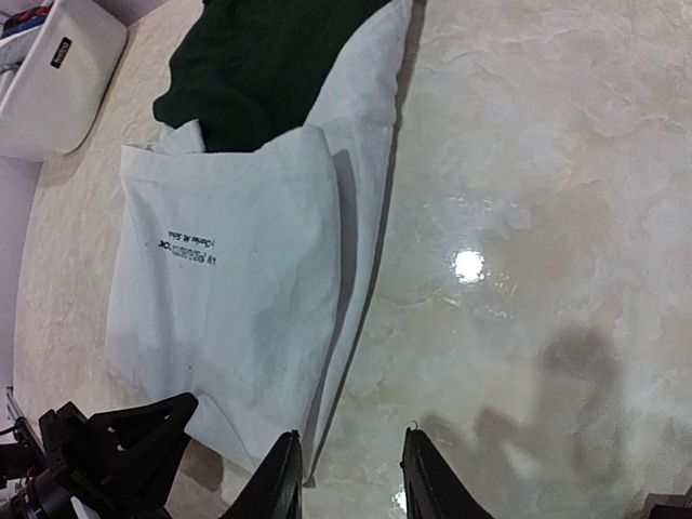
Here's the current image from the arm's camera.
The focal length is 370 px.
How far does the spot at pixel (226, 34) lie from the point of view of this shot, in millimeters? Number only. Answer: 286
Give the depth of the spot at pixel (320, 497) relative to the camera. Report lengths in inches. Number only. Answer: 7.6
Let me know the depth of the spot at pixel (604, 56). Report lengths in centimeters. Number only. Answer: 15.7
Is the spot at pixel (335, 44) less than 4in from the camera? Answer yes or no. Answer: No
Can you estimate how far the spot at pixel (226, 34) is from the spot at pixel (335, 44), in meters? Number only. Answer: 0.142
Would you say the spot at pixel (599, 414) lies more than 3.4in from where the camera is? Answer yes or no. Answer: Yes
